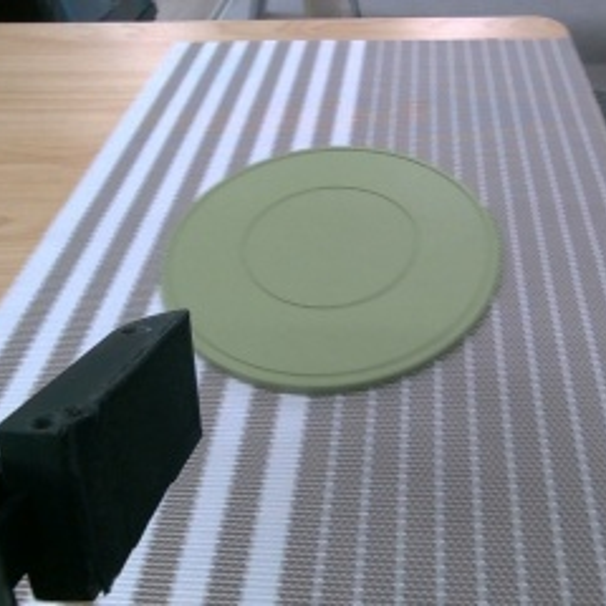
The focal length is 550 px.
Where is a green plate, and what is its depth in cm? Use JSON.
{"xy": [332, 271], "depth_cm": 25.4}
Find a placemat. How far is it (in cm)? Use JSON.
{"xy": [468, 486], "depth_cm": 19.1}
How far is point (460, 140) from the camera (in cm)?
32.6
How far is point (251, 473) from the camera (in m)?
0.196
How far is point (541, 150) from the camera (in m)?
0.317
